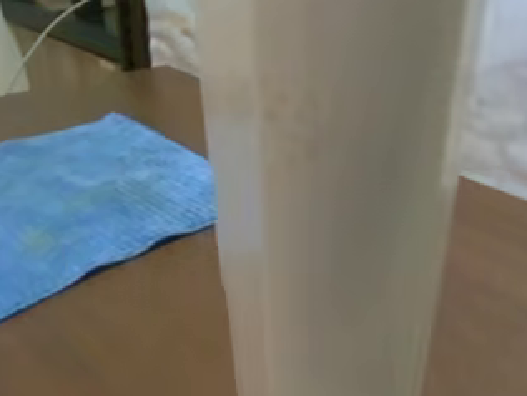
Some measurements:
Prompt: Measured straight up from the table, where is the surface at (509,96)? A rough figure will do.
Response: Roughly 9 cm

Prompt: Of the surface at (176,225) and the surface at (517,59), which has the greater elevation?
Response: The surface at (517,59)

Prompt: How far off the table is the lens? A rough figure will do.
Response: Roughly 24 cm

